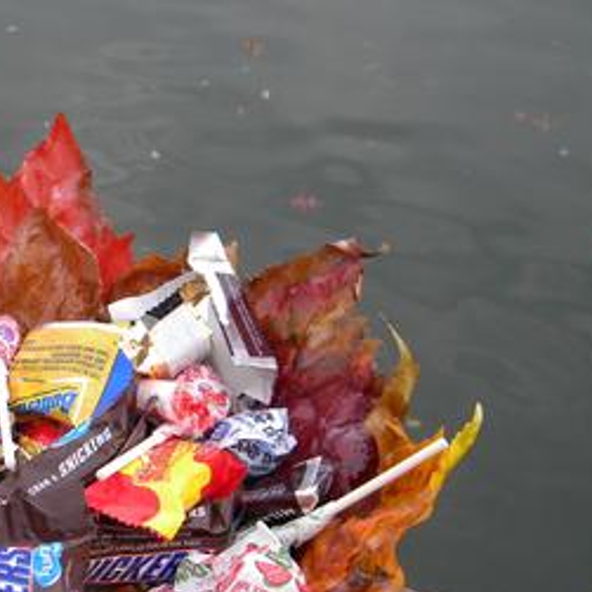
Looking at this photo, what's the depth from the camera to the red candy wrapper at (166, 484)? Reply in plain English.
The camera is 50.2 cm from the red candy wrapper at (166, 484).
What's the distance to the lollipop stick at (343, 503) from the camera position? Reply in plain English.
Close to 50.2 cm.
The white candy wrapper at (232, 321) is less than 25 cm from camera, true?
no
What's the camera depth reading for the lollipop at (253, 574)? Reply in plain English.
Close to 48.0 cm.
